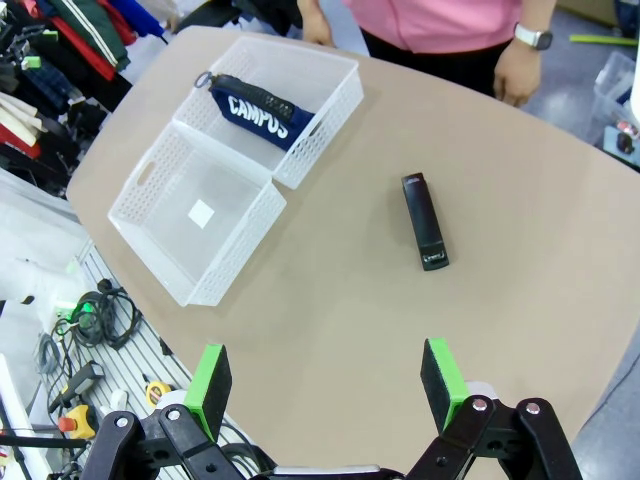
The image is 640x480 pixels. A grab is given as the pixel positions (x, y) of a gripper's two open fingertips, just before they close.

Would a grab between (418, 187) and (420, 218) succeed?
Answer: No

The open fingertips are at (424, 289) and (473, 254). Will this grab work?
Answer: No

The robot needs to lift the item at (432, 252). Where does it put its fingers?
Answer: [[406, 230], [444, 218]]

